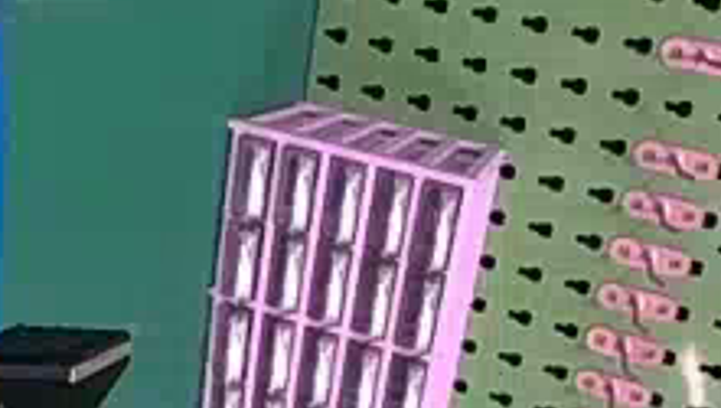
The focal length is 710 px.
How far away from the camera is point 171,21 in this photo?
1.646 feet

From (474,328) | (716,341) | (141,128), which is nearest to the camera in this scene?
(141,128)

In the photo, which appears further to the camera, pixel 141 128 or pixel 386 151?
pixel 386 151

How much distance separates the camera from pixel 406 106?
715 mm

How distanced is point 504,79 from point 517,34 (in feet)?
0.151

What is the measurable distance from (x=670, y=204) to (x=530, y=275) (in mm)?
165

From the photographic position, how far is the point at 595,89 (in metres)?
0.649

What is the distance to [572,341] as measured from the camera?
0.721 meters

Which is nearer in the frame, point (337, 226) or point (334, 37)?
point (337, 226)

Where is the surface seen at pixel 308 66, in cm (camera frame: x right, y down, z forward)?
(-5.3, -14.4, 73.7)

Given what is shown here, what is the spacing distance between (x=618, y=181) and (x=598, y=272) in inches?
3.79

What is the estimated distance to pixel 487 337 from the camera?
0.754m

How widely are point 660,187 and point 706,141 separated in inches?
2.37

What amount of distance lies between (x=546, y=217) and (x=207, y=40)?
36.6 centimetres

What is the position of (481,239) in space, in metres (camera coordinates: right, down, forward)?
(0.123, 0.036, 0.704)

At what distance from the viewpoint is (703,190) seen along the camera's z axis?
2.097 feet

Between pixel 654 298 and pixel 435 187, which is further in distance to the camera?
pixel 654 298

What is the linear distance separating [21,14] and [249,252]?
0.993 ft

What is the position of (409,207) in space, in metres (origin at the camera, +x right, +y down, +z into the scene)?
(0.041, 0.002, 0.577)

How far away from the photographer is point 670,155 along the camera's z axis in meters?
0.641

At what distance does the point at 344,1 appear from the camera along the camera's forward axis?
712 millimetres

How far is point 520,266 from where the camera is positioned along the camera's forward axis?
2.364ft

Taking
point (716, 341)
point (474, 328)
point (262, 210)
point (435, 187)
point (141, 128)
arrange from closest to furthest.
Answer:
1. point (141, 128)
2. point (435, 187)
3. point (262, 210)
4. point (716, 341)
5. point (474, 328)
